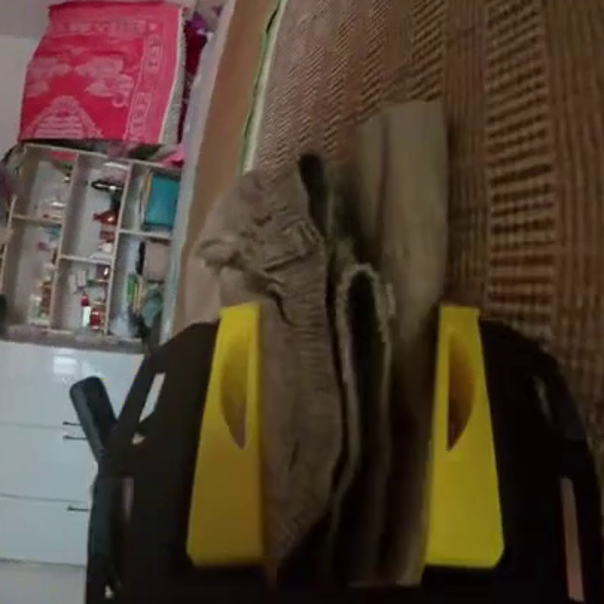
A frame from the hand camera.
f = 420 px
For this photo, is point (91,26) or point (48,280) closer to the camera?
Point (91,26)
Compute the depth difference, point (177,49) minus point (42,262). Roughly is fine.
Approx. -0.4 metres
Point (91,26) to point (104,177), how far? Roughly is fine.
Approx. 1.0 metres
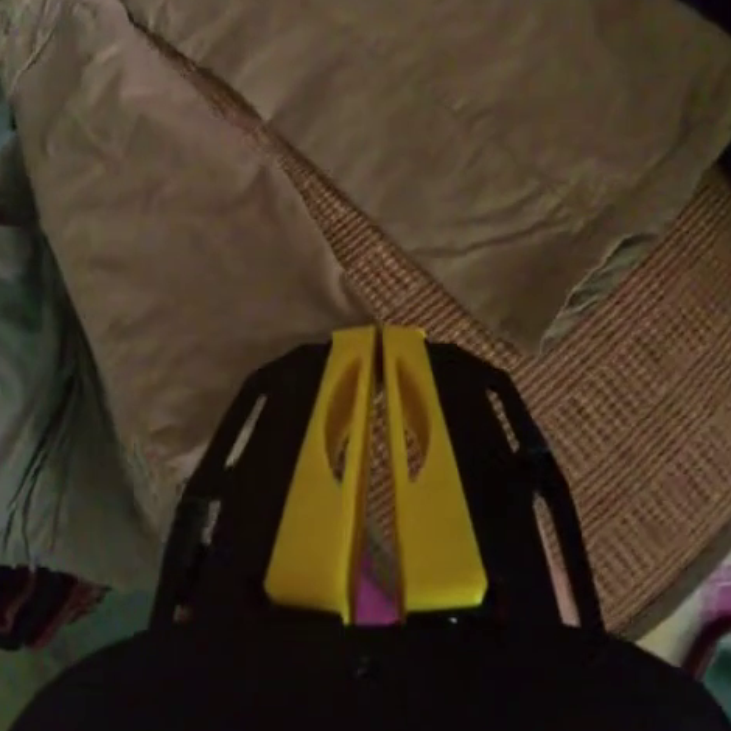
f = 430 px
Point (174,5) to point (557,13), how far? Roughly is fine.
Approx. 0.3 metres
